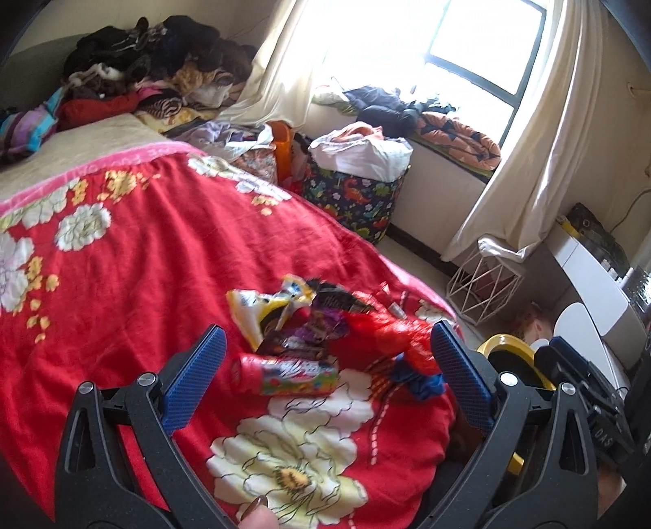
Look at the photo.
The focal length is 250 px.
| depth reading for the spot at (397, 410) | 21.5 centimeters |
| line length the spot at (148, 310) to the spot at (406, 133) | 148.8 centimeters |
| closer to camera (the spot at (199, 69) vs the spot at (206, 166)) | the spot at (206, 166) |
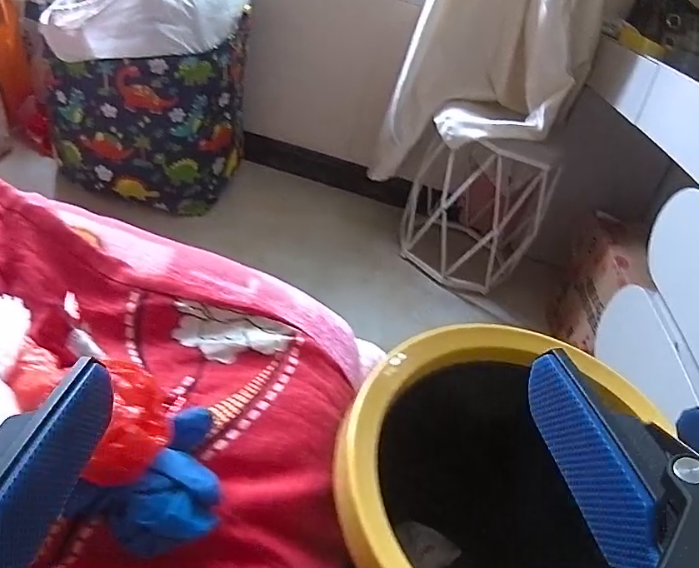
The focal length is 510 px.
| depth reading for the spot at (150, 104) | 102.8 centimeters |
| line length the spot at (187, 166) to the spot at (571, 62) | 99.5 centimeters |
| closer to camera (the spot at (508, 261) vs the spot at (22, 435)) | the spot at (22, 435) |
